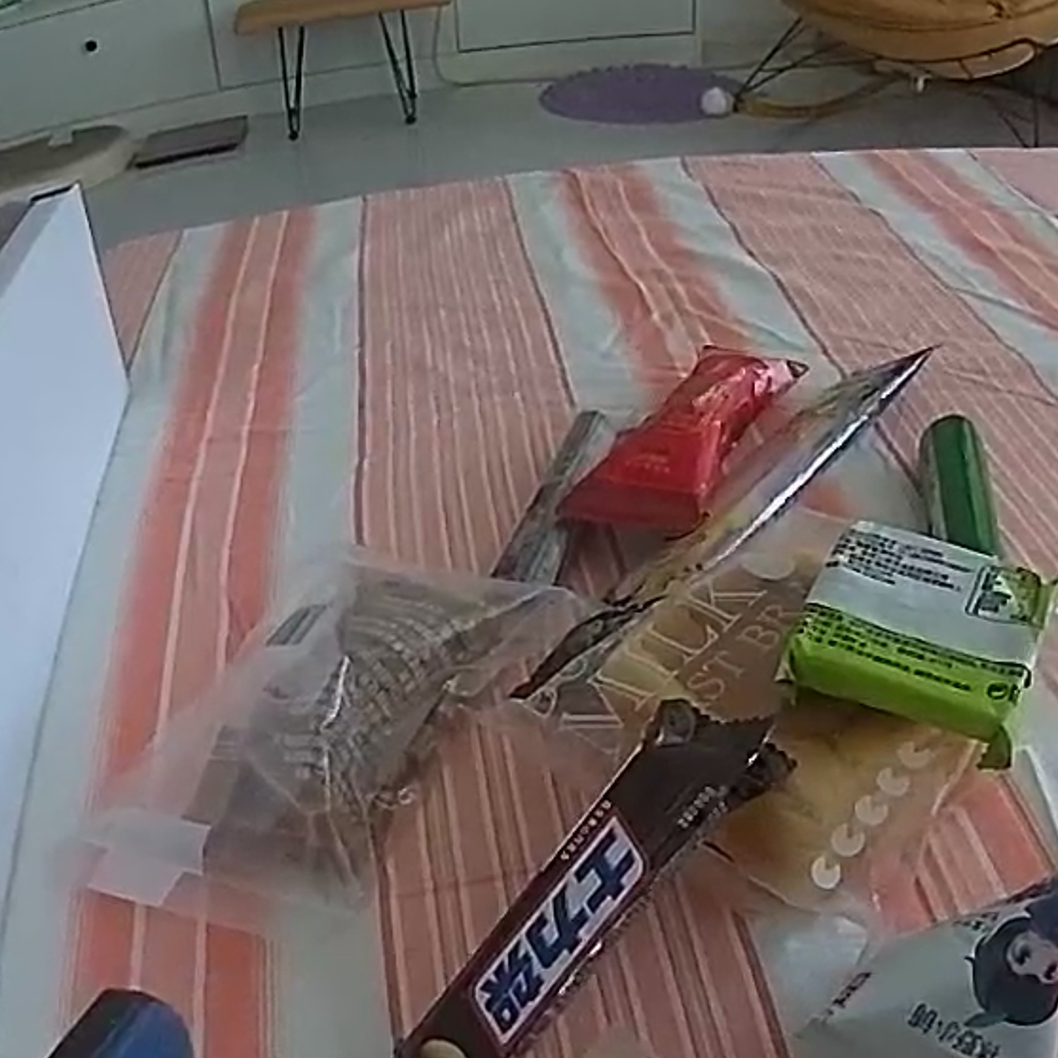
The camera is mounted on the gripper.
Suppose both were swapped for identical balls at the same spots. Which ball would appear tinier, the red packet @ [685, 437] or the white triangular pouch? The red packet
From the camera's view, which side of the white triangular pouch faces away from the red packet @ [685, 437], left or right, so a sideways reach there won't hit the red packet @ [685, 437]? Right
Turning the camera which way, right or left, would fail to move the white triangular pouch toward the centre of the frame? Left
